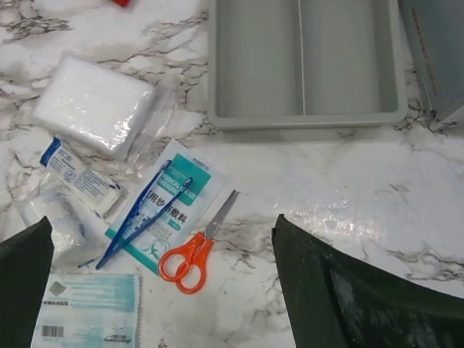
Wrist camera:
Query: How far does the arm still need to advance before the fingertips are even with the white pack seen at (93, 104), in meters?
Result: 0.183 m
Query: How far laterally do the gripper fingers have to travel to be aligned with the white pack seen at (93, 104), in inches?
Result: left 2.5 in
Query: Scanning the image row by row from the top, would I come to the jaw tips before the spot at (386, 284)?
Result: yes
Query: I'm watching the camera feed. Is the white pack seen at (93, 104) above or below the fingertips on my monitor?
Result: above
